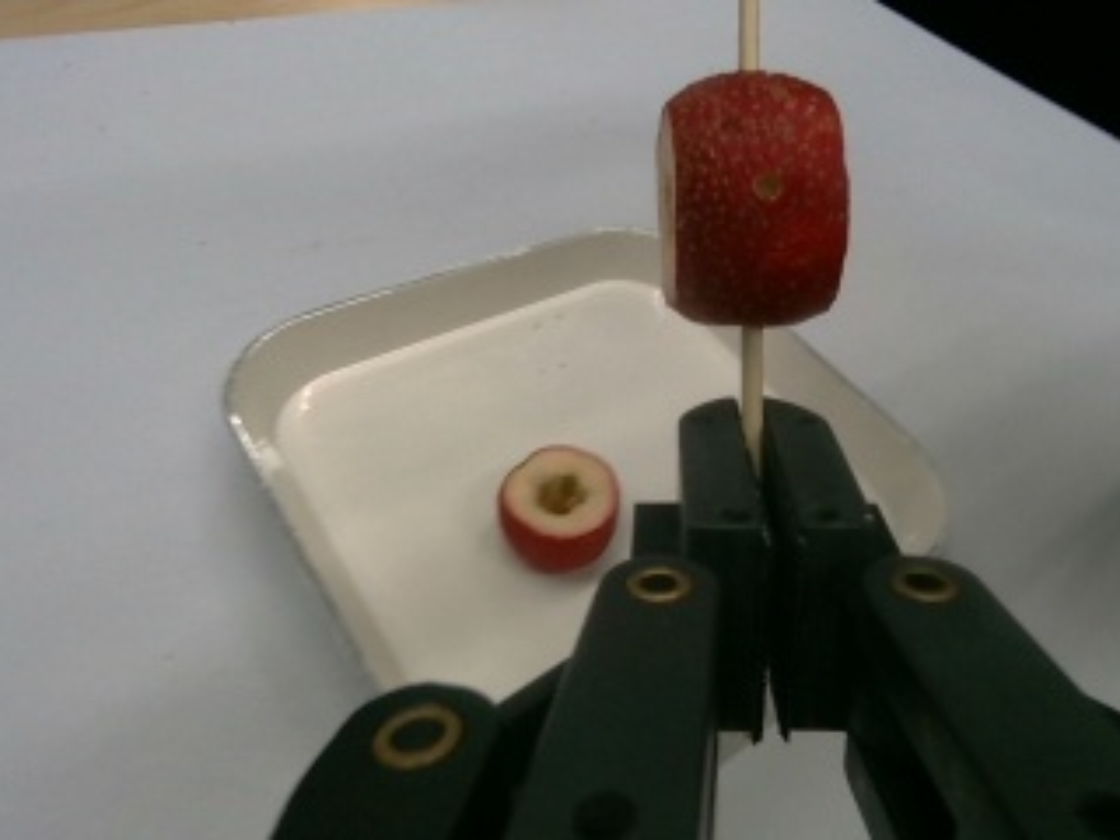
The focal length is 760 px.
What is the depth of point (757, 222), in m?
0.09
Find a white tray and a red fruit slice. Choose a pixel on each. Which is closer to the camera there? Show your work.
White tray: pixel (526, 351), depth ~ 23.6 cm
Red fruit slice: pixel (754, 176), depth ~ 8.5 cm
Compare the depths: 8.5 < 23.6
Answer: red fruit slice
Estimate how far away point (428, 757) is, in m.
0.06
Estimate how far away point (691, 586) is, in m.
0.07
